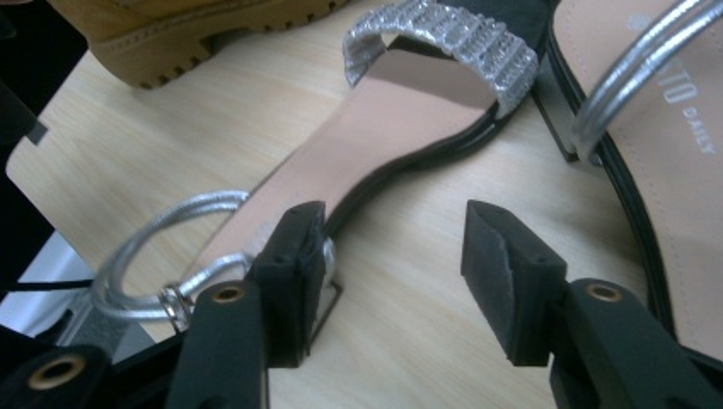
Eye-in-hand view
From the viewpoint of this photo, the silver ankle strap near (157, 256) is 25 cm away.
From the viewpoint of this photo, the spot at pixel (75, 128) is 35 cm away.
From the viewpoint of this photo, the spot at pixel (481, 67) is 17 cm away.
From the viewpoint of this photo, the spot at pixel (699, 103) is 12 cm away.
